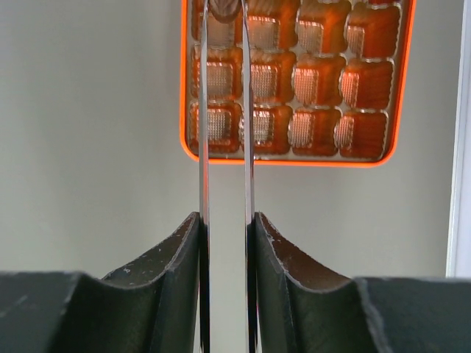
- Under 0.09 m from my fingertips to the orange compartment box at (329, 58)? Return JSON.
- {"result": false}
